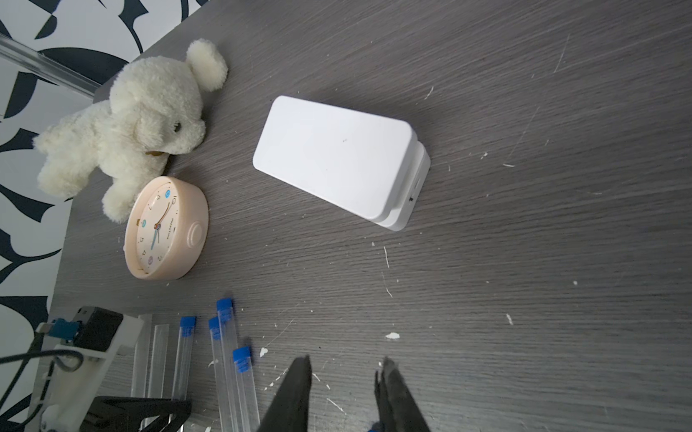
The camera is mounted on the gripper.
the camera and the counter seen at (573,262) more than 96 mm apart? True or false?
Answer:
True.
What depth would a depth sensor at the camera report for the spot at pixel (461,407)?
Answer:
Roughly 186 mm.
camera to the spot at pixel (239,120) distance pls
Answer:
Roughly 370 mm.
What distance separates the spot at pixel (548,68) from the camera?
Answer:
Roughly 193 mm.
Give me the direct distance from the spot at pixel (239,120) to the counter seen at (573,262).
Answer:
Roughly 373 mm.
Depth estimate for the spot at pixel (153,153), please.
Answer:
Roughly 387 mm.
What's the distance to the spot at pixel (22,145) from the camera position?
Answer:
Roughly 602 mm.
